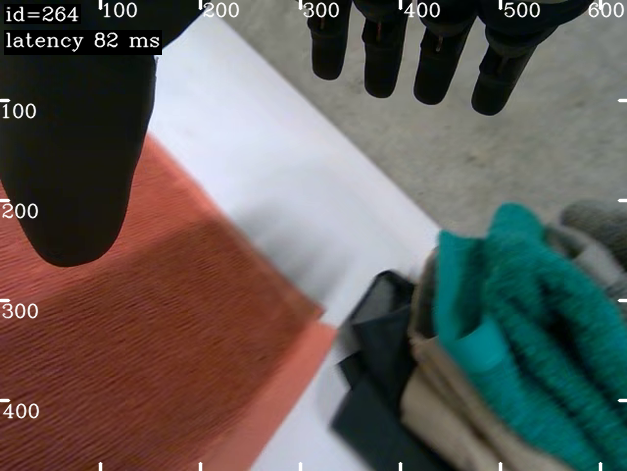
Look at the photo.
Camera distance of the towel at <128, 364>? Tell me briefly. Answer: The camera is 16.5cm from the towel at <128, 364>.
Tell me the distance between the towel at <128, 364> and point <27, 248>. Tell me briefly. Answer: Around 6.9cm, point to point.
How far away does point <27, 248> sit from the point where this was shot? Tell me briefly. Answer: The depth is 17.0cm.
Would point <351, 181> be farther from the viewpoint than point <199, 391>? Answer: yes
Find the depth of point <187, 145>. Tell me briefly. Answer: Looks like 30.1cm.
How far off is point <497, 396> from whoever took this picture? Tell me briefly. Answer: Point <497, 396> sits about 17.7cm away.
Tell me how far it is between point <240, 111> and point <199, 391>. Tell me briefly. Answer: Around 30.8cm.
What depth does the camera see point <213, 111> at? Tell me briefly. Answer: 36.7cm from the camera.
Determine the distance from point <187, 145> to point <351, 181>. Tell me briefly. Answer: roughly 23.8cm
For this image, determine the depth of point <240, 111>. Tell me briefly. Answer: Roughly 40.9cm from the viewpoint.
